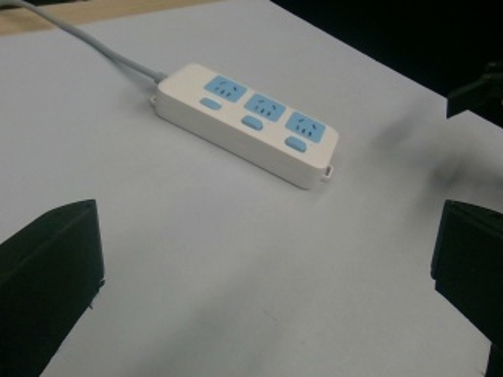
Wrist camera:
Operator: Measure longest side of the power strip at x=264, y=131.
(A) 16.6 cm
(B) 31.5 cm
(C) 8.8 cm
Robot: A
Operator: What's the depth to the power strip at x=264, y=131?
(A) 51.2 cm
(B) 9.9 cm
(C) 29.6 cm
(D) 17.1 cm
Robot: C
